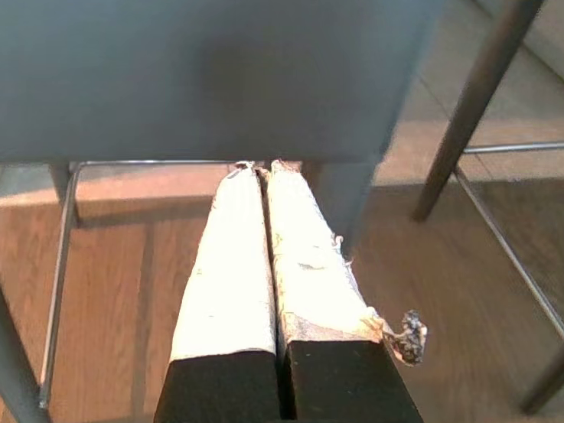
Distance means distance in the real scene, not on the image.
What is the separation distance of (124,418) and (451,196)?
81.2 centimetres

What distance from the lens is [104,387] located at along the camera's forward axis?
2.448 ft

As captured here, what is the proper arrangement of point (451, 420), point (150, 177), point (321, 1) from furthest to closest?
point (150, 177), point (451, 420), point (321, 1)

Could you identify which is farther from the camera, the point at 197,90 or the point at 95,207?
the point at 95,207

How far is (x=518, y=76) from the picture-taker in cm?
152.8

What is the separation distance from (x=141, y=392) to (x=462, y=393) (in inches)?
20.06

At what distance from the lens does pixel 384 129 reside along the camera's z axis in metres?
0.339

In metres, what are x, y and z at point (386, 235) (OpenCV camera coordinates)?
(0.205, 0.048, 1.042)

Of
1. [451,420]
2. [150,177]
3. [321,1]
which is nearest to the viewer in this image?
[321,1]

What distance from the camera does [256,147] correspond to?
0.331 meters

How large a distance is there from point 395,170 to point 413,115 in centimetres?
23.6

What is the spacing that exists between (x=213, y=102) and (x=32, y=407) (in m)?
0.514

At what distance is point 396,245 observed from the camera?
1026 mm

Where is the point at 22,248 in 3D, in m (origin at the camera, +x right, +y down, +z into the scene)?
(-0.501, 0.071, 0.897)

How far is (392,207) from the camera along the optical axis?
1.096m

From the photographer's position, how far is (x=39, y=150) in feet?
1.007

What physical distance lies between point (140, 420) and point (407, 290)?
525 mm

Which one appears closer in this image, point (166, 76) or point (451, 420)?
point (166, 76)

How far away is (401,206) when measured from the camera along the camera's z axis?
110.3cm

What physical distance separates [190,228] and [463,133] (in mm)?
531

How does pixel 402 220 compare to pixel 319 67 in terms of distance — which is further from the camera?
pixel 402 220

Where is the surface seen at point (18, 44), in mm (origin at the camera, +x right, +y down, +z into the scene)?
(-143, -91, 251)

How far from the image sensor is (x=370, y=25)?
0.276 meters
